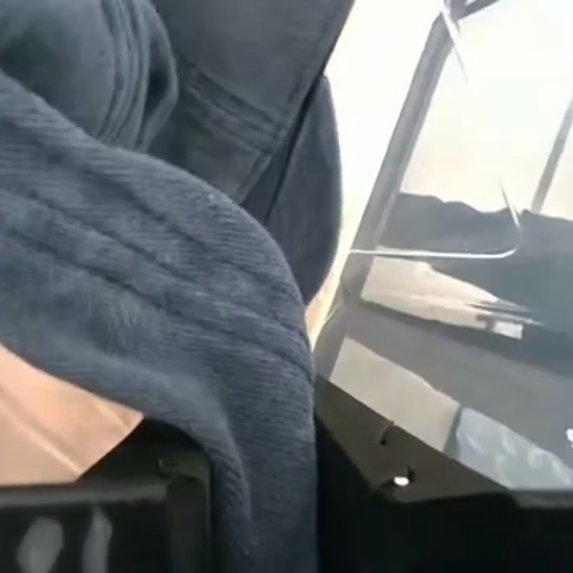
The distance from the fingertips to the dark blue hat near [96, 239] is 4.7 centimeters.
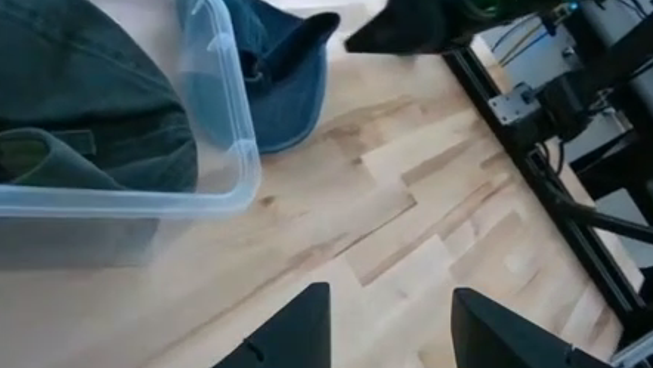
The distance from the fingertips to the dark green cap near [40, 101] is 29.0 centimeters.
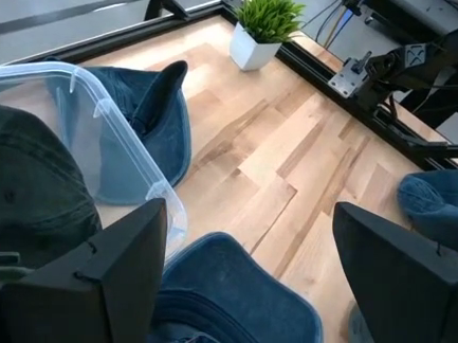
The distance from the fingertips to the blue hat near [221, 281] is 27.6 centimeters.
